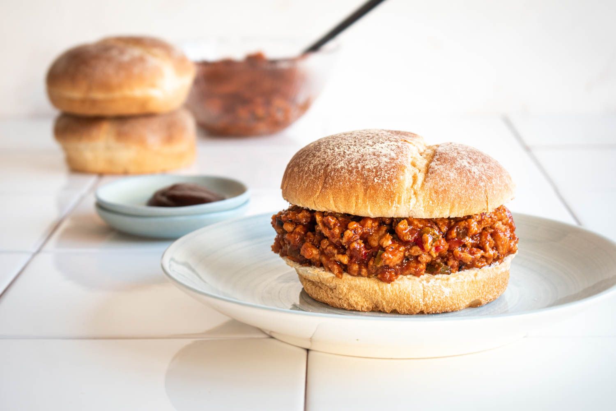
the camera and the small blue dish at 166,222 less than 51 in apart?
Yes
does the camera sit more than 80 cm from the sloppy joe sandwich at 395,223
No
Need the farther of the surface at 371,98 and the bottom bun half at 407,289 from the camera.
surface at 371,98
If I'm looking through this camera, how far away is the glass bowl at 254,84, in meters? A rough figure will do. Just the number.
1.04
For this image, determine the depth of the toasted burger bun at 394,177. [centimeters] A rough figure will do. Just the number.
57
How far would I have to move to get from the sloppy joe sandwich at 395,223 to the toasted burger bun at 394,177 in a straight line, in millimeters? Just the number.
23
